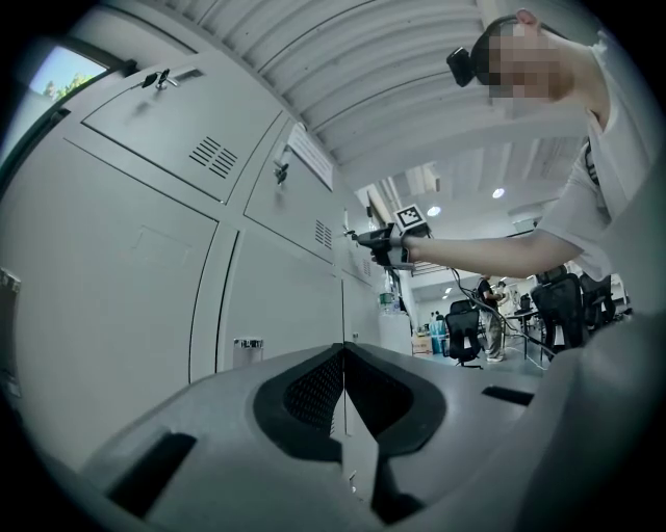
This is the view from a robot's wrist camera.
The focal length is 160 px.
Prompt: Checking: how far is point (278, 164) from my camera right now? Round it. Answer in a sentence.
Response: Point (278, 164) is at a depth of 31 cm.

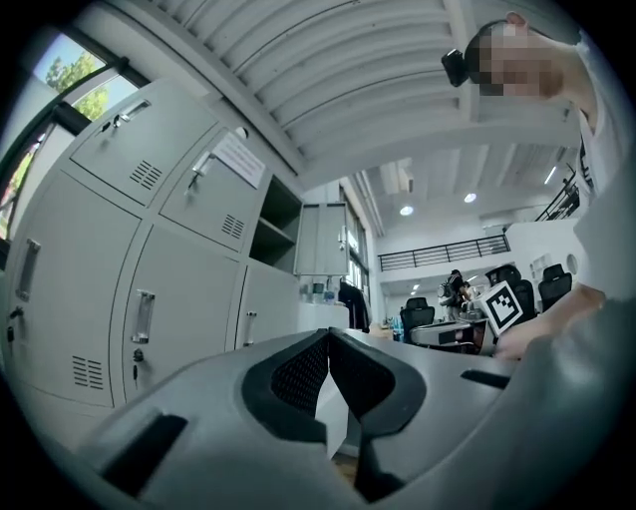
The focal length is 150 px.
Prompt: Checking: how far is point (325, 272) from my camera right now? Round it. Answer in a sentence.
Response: Point (325, 272) is at a depth of 67 cm.

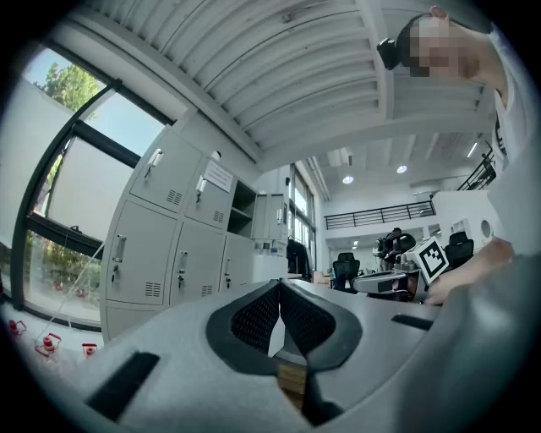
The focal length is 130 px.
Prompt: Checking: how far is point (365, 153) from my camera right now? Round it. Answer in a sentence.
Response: Point (365, 153) is at a depth of 366 cm.

